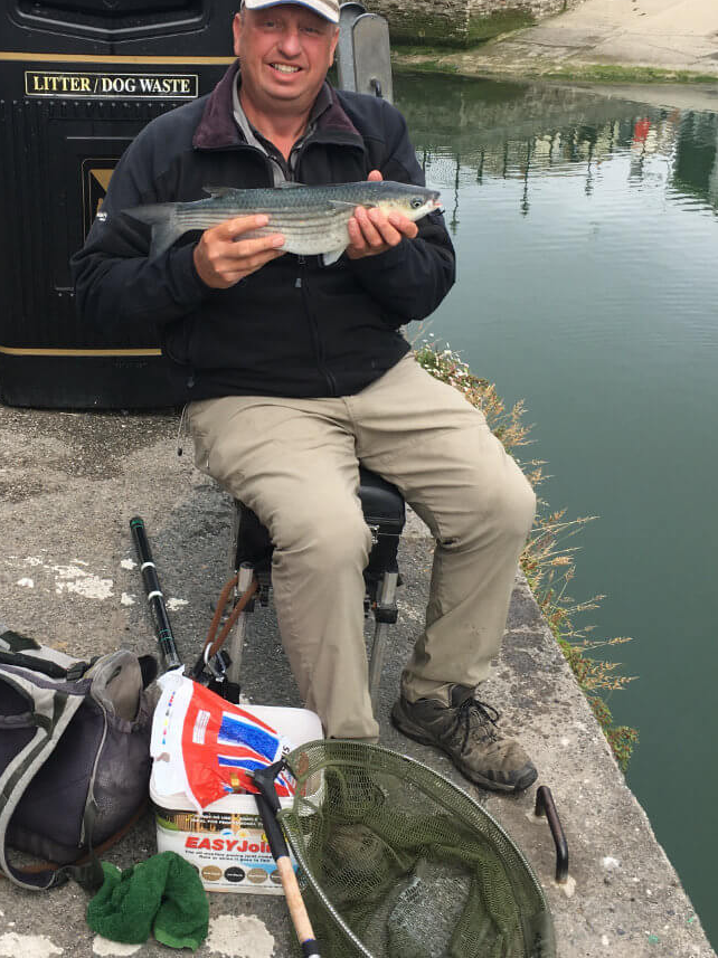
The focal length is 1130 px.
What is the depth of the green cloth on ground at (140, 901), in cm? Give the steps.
Endpoints: (87, 906), (209, 906)
True span ≈ 26.3 cm
Span in pixels = 209 - 87 = 122 px
Depth = focal length * true span / span in pixels = 1130 * 26.3 / 122 = 243.6 cm
